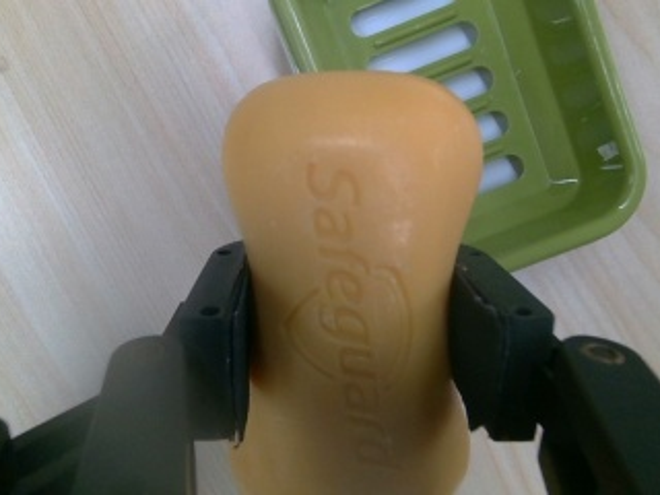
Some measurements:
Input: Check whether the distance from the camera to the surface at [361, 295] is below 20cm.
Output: yes
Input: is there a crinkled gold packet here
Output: no
